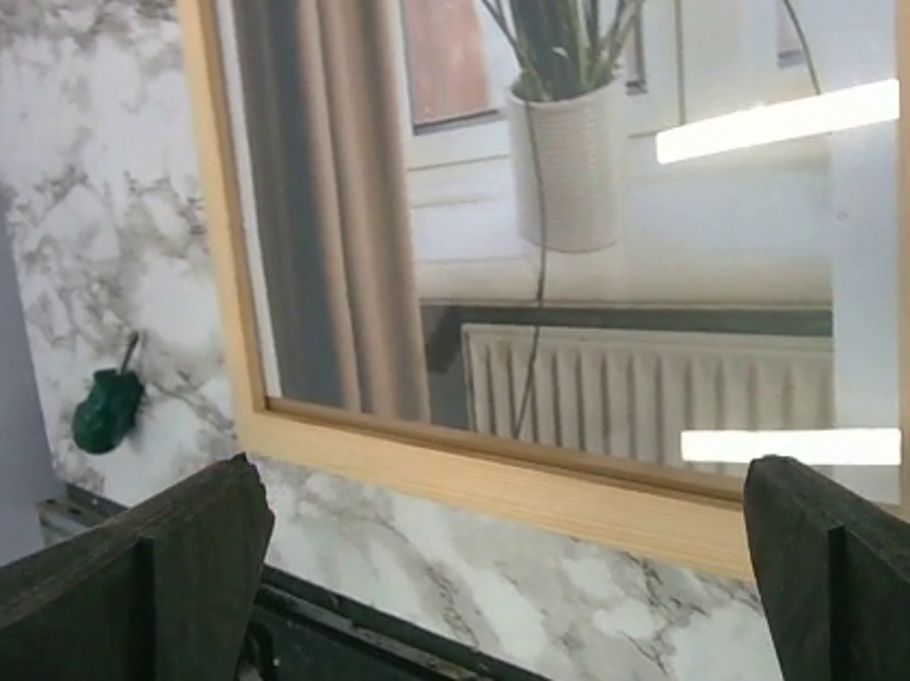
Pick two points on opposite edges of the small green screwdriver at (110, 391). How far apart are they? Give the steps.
Real size ~ 3.4 cm
Edge pixels: (90, 380), (140, 407)
Size in the image = sqrt((140 - 90)**2 + (407 - 380)**2) = 57 px
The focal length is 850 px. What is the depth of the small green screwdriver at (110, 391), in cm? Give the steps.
Distance from the camera = focal length * real size / size in the image = 850 * 3.4 / 57 = 50.7 cm
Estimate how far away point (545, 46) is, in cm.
26.4
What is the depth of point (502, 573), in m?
0.327
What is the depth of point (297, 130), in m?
0.362
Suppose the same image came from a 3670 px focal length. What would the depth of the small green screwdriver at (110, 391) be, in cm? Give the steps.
Distance from the camera = focal length * real size / size in the image = 3670 * 3.4 / 57 = 218.9 cm
